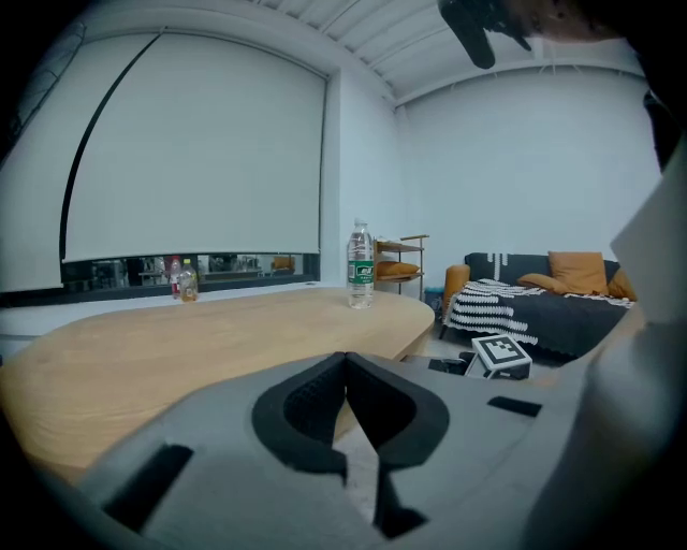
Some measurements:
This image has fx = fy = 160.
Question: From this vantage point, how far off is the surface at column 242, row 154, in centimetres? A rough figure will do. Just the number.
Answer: 81

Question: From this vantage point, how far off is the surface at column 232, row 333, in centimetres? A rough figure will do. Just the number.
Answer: 24

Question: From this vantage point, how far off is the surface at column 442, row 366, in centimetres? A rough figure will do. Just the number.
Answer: 18

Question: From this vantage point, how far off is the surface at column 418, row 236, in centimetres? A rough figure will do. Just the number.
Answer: 145

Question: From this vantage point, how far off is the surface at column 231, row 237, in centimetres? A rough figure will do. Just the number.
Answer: 85

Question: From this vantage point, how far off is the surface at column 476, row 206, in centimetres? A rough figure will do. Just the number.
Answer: 130

